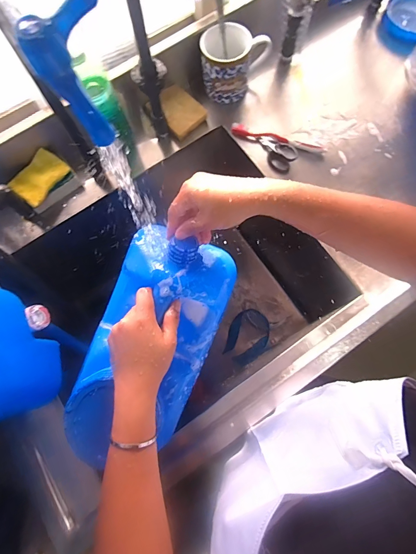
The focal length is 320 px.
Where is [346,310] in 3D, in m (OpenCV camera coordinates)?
(0.242, 0.059, 0.562)

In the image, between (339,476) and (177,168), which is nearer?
(339,476)

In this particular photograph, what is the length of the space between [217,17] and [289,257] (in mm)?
538

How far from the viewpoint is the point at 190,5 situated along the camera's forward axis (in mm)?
679

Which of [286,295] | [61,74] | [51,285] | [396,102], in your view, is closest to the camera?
[61,74]

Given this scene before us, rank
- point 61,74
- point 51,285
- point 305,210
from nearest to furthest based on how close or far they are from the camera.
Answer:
point 61,74
point 305,210
point 51,285

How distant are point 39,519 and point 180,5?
982 mm

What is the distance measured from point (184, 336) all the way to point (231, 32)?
0.559 metres

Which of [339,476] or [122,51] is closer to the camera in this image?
[339,476]

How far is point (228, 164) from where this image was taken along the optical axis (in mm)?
681

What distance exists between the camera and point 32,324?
1.636 feet

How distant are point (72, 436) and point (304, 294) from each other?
0.644 meters

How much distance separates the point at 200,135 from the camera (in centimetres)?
65.7

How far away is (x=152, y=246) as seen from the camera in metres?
0.439

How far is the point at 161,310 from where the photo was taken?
16.03 inches

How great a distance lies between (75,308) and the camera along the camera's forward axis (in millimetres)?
592

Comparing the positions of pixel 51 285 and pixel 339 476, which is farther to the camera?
pixel 51 285

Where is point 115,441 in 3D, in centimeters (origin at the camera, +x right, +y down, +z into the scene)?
(-10.3, 18.2, 35.8)

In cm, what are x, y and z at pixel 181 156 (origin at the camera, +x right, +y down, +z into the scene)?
(-5.4, -24.8, 66.5)

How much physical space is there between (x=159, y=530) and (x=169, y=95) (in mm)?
695

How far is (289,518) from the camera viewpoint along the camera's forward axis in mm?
232

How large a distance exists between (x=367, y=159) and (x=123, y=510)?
69.2 cm

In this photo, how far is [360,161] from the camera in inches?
24.69
